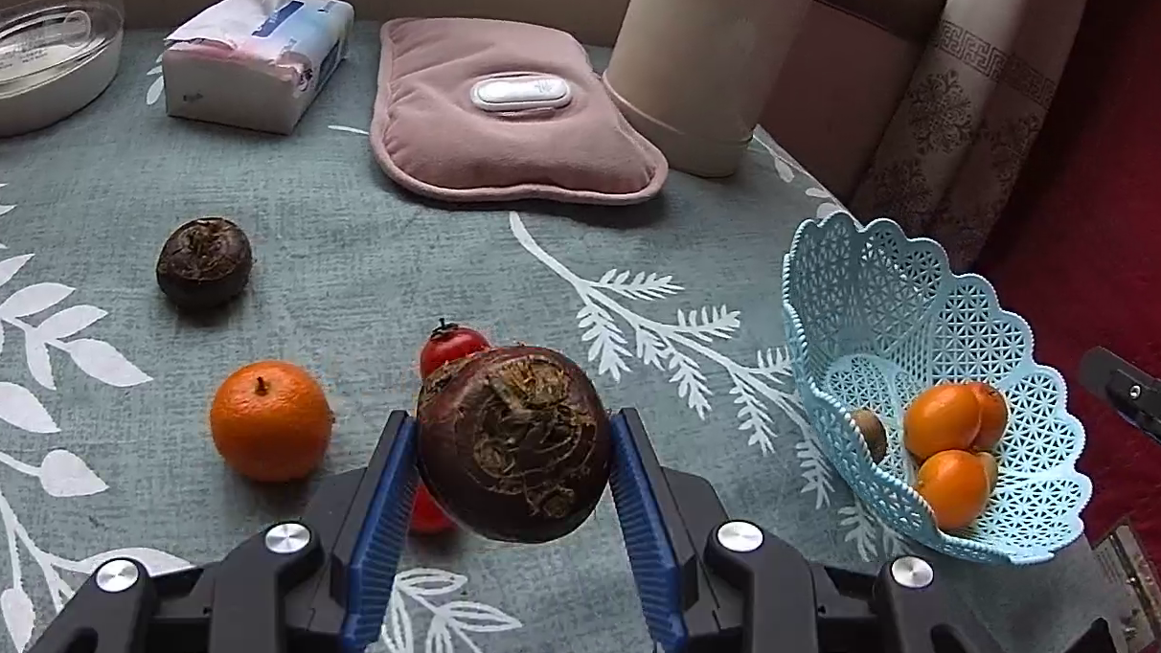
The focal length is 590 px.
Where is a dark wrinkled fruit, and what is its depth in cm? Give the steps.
Location: (511, 422)
Endpoints: (419, 444), (609, 444)
Apparent size = 609 − 419 = 190 px
Actual size ≈ 3.7 cm
Distance from the camera = focal length × actual size / apparent size = 590 × 3.7 / 190 = 11.5 cm
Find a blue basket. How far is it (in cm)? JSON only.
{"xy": [883, 323], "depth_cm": 30.1}
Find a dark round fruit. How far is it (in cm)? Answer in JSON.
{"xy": [208, 258], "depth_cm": 21.5}
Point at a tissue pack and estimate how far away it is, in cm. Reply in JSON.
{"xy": [250, 59], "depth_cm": 29.9}
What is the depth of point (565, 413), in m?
0.110
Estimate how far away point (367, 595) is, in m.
0.074
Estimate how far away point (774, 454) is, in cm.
22.8
